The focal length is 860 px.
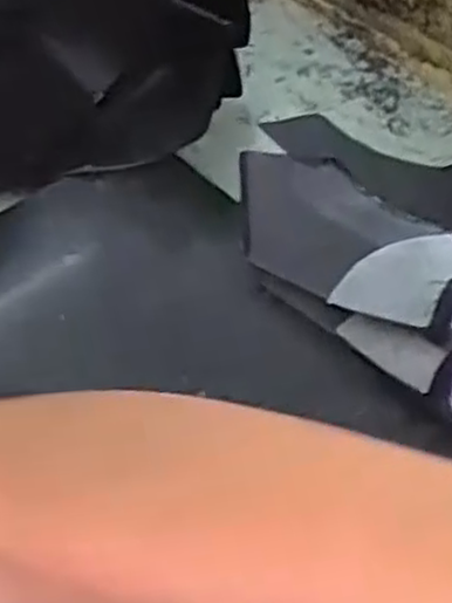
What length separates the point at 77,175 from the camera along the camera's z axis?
583mm

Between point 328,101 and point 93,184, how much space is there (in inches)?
8.16

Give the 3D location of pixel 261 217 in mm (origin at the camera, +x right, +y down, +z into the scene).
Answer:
(21, -50, 509)

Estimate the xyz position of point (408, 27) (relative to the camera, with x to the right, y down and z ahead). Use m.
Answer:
(0.151, -0.228, 0.699)

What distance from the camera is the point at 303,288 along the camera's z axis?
0.484m

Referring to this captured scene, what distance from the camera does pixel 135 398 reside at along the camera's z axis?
0.868 feet

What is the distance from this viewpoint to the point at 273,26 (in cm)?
74.7

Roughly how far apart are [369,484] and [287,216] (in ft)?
0.942

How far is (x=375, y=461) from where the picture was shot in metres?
0.241

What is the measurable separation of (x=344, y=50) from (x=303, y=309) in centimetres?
31.7

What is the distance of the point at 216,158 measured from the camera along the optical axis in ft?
2.132

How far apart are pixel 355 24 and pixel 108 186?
0.965 ft

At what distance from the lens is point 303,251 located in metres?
0.485

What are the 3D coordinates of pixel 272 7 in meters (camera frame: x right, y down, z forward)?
(0.042, -0.266, 0.764)

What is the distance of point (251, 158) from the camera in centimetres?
51.2

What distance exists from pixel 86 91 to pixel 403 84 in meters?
0.252

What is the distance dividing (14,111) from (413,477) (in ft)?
1.625

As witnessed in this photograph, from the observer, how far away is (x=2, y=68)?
25.05 inches
